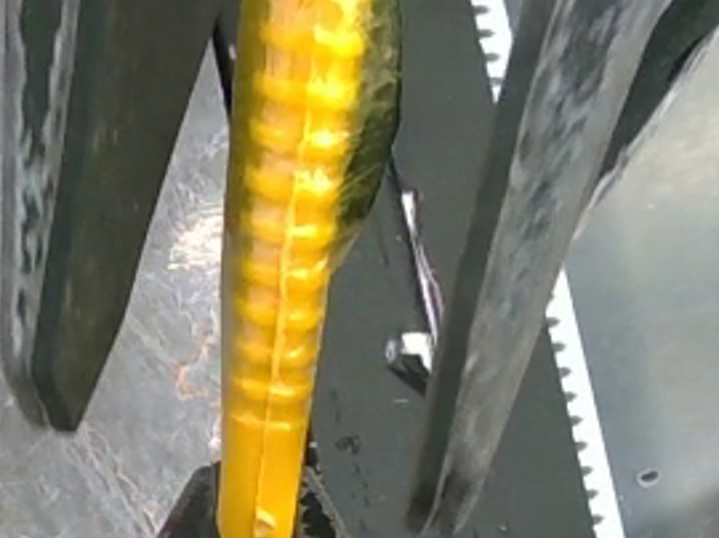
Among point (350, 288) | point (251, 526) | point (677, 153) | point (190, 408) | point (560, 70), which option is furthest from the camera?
point (677, 153)

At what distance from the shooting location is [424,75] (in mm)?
465

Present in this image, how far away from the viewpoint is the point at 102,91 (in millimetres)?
86

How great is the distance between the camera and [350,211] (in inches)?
3.61

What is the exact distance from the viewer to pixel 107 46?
86 mm

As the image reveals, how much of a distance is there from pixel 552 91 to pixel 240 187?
26 mm

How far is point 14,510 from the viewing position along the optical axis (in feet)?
1.26

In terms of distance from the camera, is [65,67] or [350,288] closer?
[65,67]

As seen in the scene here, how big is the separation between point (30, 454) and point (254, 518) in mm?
315

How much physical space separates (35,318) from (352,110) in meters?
0.03

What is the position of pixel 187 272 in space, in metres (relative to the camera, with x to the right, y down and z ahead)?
(-0.070, 0.002, 0.422)

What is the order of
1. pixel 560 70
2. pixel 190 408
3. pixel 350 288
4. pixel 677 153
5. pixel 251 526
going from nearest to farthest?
pixel 560 70 < pixel 251 526 < pixel 190 408 < pixel 350 288 < pixel 677 153

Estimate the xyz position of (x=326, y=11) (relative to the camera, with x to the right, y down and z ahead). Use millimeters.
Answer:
(-3, -19, 80)

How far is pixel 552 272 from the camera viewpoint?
0.09 metres

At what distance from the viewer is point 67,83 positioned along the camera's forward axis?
0.08 metres

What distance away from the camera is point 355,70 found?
83mm

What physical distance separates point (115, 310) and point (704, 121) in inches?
17.49

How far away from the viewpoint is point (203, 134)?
435 millimetres

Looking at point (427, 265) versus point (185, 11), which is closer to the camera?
point (185, 11)

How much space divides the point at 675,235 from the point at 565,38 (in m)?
0.43

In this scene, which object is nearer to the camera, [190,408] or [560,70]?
[560,70]

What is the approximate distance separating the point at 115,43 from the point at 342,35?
0.066ft

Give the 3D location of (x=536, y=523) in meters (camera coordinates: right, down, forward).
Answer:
(0.074, 0.108, 0.442)
